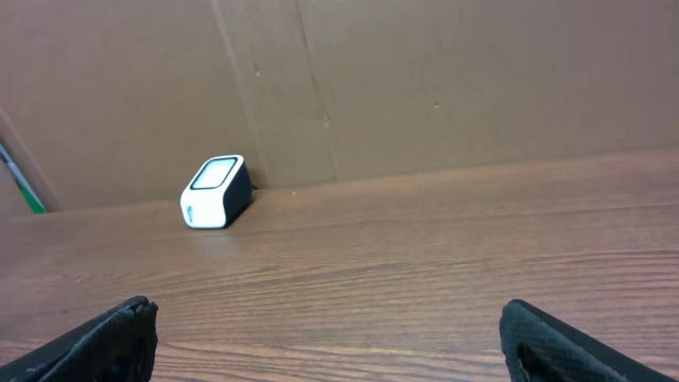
Of the two, the spot at (241, 118) and the spot at (417, 268), which is closest to the camera?
The closer one is the spot at (417, 268).
Is the spot at (510, 44) less than 30in from the camera? True or false?
True.
depth of the spot at (524, 121)
Roughly is fine.
Roughly 22in from the viewpoint.
I need to know: is the spot at (613, 360) nearer the camera than the spot at (515, 189) is? True or false?
True.
Would you say the spot at (323, 264) sits under 8in away from the camera? True or false?
False.
